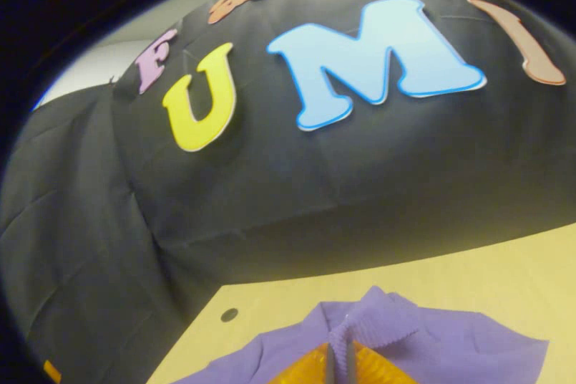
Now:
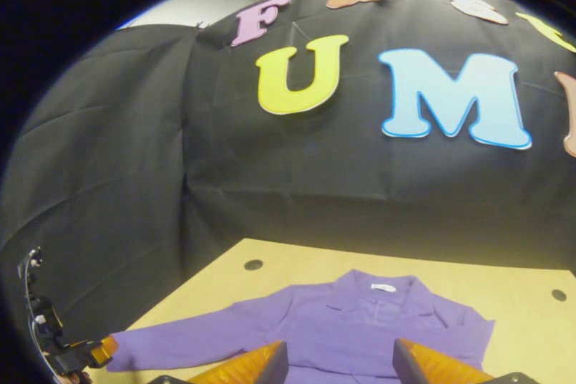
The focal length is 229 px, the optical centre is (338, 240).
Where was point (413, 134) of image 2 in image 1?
[334, 117]
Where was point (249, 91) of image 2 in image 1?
[167, 134]
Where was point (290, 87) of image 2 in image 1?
[197, 116]
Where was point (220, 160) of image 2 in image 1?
[170, 213]
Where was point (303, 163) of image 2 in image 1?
[238, 193]
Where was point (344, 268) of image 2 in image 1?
[317, 299]
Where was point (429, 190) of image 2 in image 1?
[382, 177]
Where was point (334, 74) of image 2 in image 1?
[229, 86]
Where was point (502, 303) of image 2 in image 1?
[522, 294]
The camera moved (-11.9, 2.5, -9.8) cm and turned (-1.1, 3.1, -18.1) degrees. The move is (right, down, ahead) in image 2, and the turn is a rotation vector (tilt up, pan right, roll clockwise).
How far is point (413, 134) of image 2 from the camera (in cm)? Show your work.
Same point in image 1: (334, 117)
Lens distortion: too large to triangulate
Depth by eye ≈ 46.3 cm
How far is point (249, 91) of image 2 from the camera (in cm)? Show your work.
Same point in image 1: (167, 134)
Lens distortion: too large to triangulate
Depth by eye ≈ 54.3 cm
